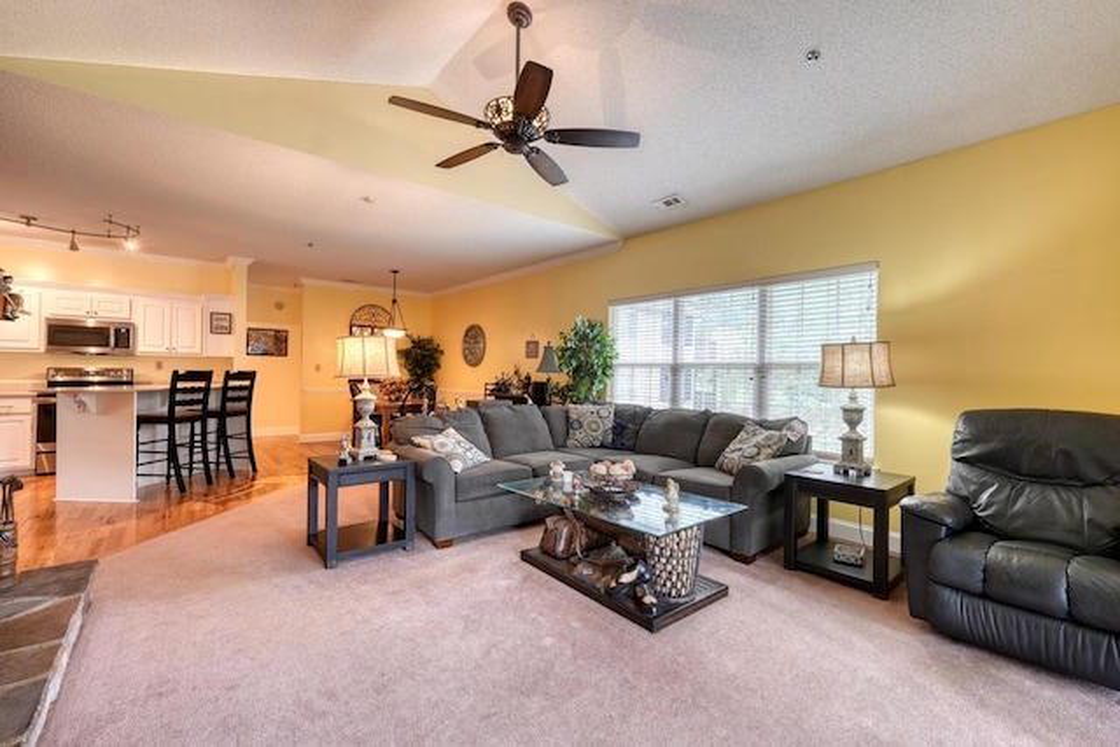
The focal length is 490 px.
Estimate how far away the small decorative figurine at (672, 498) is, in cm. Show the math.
Edge pixels: (672, 478), (671, 514)
Real size ~ 20.3 cm
Apparent size = sqrt((672 - 671)**2 + (514 - 478)**2) = 36 px
Depth = focal length * real size / apparent size = 490 * 20.3 / 36 = 276.3 cm
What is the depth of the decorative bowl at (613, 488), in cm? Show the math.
Edge pixels: (586, 484), (639, 486)
Real size ~ 31.8 cm
Apparent size = sqrt((639 - 586)**2 + (486 - 484)**2) = 53 px
Depth = focal length * real size / apparent size = 490 * 31.8 / 53 = 294.0 cm
